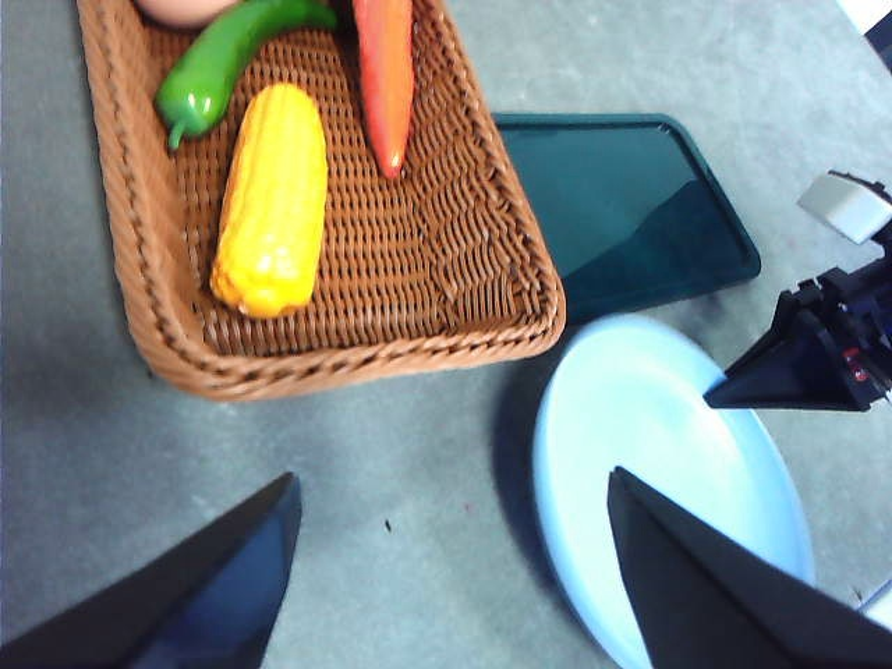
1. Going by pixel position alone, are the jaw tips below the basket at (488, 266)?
yes
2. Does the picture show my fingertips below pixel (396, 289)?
yes
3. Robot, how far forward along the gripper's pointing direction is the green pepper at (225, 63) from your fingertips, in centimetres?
approx. 25.3 centimetres
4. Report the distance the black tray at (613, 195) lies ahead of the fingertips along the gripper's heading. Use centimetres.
approx. 38.4 centimetres
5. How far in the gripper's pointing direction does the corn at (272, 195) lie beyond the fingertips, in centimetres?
approx. 18.1 centimetres
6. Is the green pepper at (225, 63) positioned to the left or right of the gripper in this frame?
left
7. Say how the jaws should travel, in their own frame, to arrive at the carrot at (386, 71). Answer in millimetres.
left by 42 millimetres, up by 85 millimetres and forward by 295 millimetres
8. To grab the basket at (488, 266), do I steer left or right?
right
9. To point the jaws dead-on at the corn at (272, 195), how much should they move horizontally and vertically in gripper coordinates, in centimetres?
left by 8.3 centimetres and up by 3.0 centimetres
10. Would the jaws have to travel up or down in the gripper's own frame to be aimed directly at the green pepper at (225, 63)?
up
